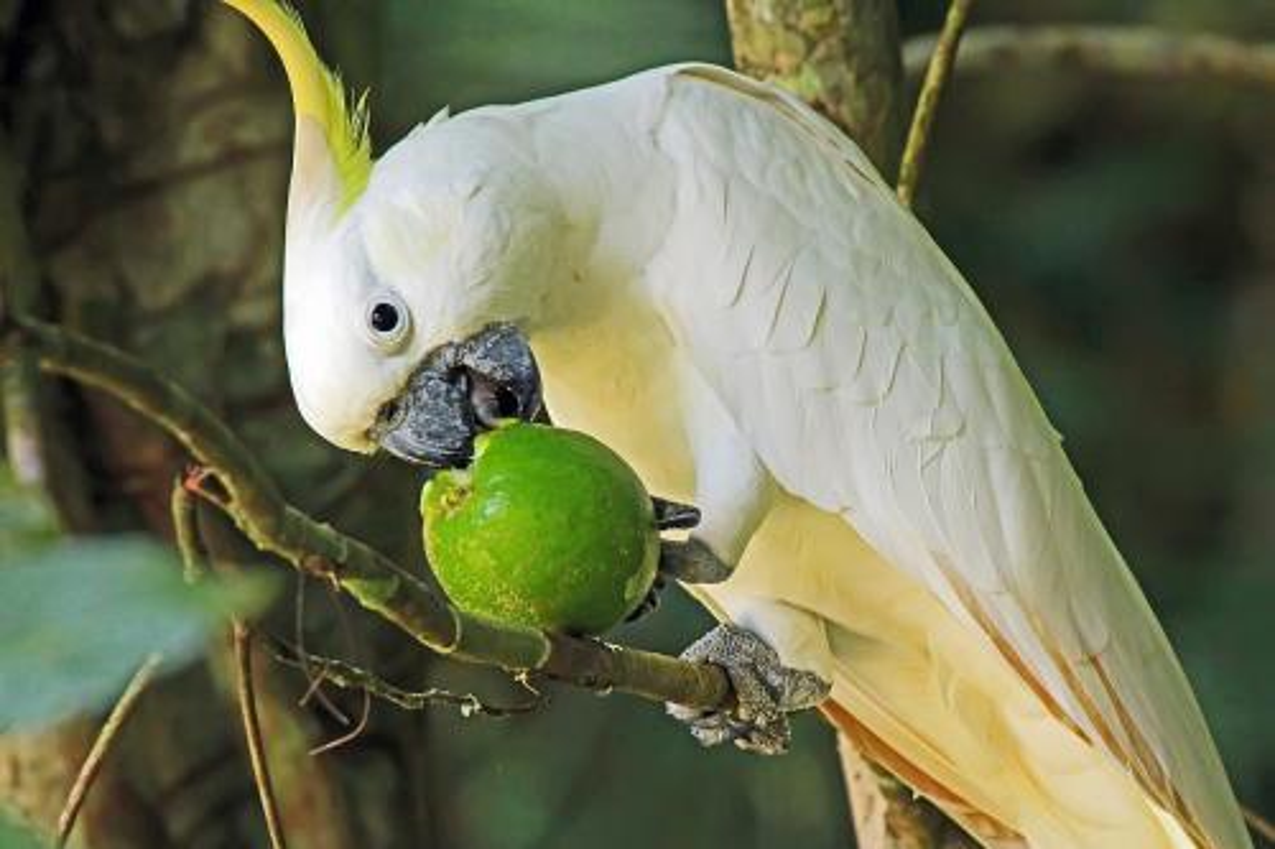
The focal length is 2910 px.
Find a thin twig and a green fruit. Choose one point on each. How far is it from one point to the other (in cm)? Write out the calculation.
Thin twig: pixel (391, 689), depth ≈ 72.4 cm
Green fruit: pixel (541, 531), depth ≈ 73.5 cm
Difference in the image plane ≈ 5.4 cm
Depth difference = 73.5 - 72.4 = 1.1 cm
Total distance = √(difference in the image plane² + depth difference²) = √(5.4² + 1.1²) = 5.5 cm
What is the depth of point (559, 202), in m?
0.91
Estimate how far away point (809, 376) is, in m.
0.90
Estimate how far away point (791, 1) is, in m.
1.02
